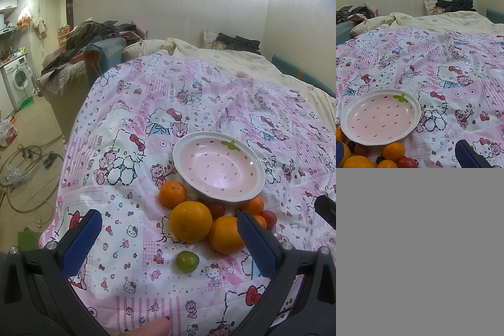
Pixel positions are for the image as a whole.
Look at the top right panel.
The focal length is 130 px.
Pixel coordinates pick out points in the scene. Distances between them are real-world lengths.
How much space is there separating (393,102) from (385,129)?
9.4 centimetres

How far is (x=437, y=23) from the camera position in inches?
44.92

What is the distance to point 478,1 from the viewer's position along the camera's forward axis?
133.1 centimetres

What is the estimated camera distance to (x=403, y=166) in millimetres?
200

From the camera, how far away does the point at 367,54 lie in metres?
0.607

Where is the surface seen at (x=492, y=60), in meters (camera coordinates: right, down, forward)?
(0.325, -0.114, 0.536)

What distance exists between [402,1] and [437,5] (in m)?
0.420

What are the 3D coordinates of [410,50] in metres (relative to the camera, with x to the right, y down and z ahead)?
(-0.042, -0.152, 0.603)

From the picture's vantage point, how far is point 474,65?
482 mm

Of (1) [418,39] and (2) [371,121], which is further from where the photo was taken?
(1) [418,39]

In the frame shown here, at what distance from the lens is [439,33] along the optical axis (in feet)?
2.865

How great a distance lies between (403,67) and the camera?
48.7 centimetres

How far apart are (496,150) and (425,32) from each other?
2.611ft

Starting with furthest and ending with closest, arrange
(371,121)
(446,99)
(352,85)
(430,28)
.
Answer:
(430,28), (352,85), (446,99), (371,121)

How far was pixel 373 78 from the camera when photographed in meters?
0.452

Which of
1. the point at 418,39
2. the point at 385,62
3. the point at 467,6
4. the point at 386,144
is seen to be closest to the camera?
the point at 386,144

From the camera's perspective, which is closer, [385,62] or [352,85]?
[352,85]

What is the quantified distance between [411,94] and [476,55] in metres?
0.349

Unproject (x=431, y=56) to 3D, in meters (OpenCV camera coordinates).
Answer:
(0.049, -0.114, 0.561)

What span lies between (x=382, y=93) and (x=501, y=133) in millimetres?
342

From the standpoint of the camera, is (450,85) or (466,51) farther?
(466,51)

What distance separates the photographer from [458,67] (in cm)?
48.5

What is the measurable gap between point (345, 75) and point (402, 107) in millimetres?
302
